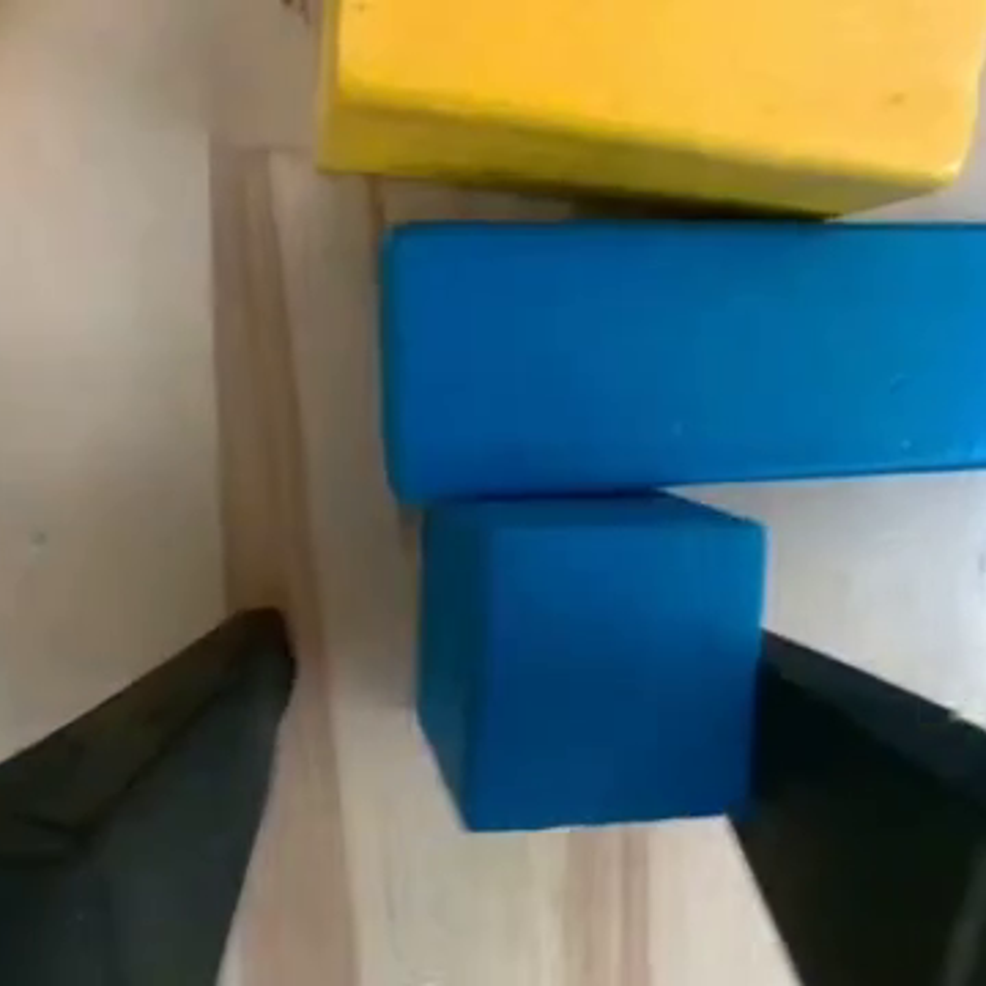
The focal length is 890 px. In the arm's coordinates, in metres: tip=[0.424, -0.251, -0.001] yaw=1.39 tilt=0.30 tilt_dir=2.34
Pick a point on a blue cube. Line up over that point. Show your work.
Blue cube: at (724, 688)
Where the gripper would land: (499, 647)
Error right in the image ~ 0.014 m
Error up in the image ~ 0.004 m
Image right, in the arm's axes = (cos(yaw), sin(yaw)) = (cos(1.39), sin(1.39)) = (0.180, 0.984)
Image up, in the arm's axes = (-sin(yaw), cos(yaw)) = (-0.984, 0.180)
Move = error right * image right + error up * image up = 0.014 * (0.180, 0.984) + 0.004 * (-0.984, 0.180) = (-0.001, 0.014) m
Goal = tip + move = (0.424, -0.251) + (-0.001, 0.014) = (0.423, -0.237) m
Distance to move = sqrt((-0.001)**2 + 0.014**2) = 0.014 m
Lined up before moving (within 0.02 m)? 0.014 < 0.02, so yes
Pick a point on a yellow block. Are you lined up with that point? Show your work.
Yellow block: at (655, 97)
Where the gripper would land: (499, 647)
Error right in the image ~ 0.004 m
Error up in the image ~ 0.056 m
Image right, in the arm's axes = (cos(yaw), sin(yaw)) = (cos(1.39), sin(1.39)) = (0.180, 0.984)
Image up, in the arm's axes = (-sin(yaw), cos(yaw)) = (-0.984, 0.180)
Move = error right * image right + error up * image up = 0.004 * (0.180, 0.984) + 0.056 * (-0.984, 0.180) = (-0.054, 0.014) m
Goal = tip + move = (0.424, -0.251) + (-0.054, 0.014) = (0.370, -0.237) m
Distance to move = sqrt((-0.054)**2 + 0.014**2) = 0.056 m
Lined up (within 0.02 m)? 0.056 >= 0.02, so no
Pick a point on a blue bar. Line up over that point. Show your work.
Blue bar: at (751, 360)
Where the gripper would land: (499, 647)
Error right in the image ~ 0.022 m
Error up in the image ~ 0.035 m
Image right, in the arm's axes = (cos(yaw), sin(yaw)) = (cos(1.39), sin(1.39)) = (0.180, 0.984)
Image up, in the arm's axes = (-sin(yaw), cos(yaw)) = (-0.984, 0.180)
Move = error right * image right + error up * image up = 0.022 * (0.180, 0.984) + 0.035 * (-0.984, 0.180) = (-0.030, 0.028) m
Goal = tip + move = (0.424, -0.251) + (-0.030, 0.028) = (0.394, -0.223) m
Distance to move = sqrt((-0.030)**2 + 0.028**2) = 0.041 m
Lined up before moving (within 0.02 m)? 0.041 >= 0.02, so no
